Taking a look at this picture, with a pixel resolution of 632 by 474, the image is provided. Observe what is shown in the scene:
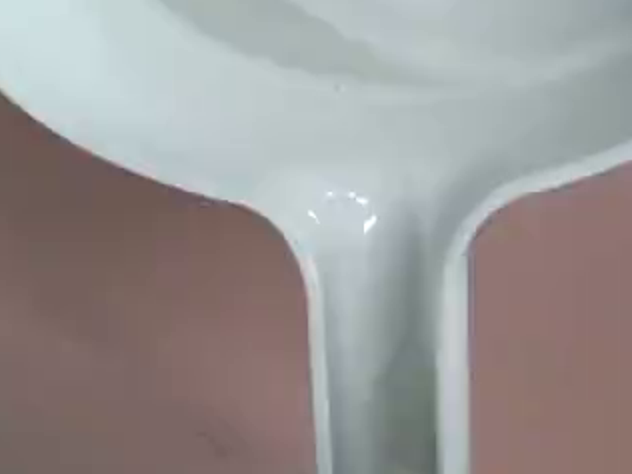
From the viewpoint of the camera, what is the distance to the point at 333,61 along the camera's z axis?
201 mm

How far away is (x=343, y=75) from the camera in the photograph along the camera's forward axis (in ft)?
0.654

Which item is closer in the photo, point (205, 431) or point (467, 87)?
point (467, 87)

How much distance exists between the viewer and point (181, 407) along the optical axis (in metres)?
0.422

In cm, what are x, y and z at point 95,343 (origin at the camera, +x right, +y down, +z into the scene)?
(-11.2, 5.5, 42.2)

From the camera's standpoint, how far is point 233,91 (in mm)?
193

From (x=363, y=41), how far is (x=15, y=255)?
279 millimetres

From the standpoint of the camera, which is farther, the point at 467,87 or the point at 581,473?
the point at 581,473

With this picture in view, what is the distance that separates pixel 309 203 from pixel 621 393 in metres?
0.301

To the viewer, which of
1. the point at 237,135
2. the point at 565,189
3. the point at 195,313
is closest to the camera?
the point at 237,135

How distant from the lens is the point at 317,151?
0.576ft

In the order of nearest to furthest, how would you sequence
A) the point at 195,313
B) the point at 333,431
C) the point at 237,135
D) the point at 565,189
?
the point at 333,431
the point at 237,135
the point at 565,189
the point at 195,313

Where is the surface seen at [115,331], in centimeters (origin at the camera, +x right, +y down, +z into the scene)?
(-10.1, 4.9, 42.0)

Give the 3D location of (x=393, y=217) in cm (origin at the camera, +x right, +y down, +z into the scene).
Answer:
(1.6, -0.4, 15.8)

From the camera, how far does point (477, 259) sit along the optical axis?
0.394 m

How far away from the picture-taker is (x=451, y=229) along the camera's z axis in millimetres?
150

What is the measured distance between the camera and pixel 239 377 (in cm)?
41.6

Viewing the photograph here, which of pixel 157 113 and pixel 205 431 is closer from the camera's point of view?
pixel 157 113

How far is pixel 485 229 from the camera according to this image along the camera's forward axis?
392mm

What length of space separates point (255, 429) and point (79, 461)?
0.309ft

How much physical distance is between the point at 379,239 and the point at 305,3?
0.079 m

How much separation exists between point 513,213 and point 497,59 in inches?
8.18

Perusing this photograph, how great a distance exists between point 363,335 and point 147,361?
29.2 cm
